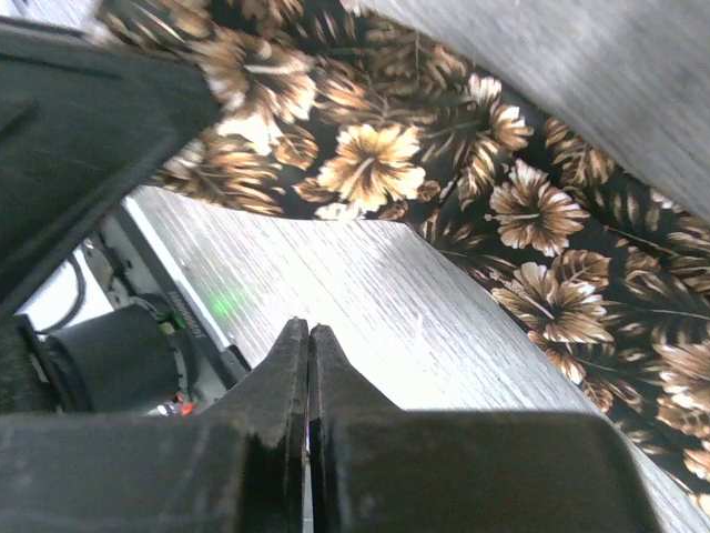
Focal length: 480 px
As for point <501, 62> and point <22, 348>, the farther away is point <22, 348>.
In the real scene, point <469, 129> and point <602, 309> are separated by 6 centimeters, point to point.
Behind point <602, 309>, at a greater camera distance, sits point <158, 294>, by 15 centimeters.
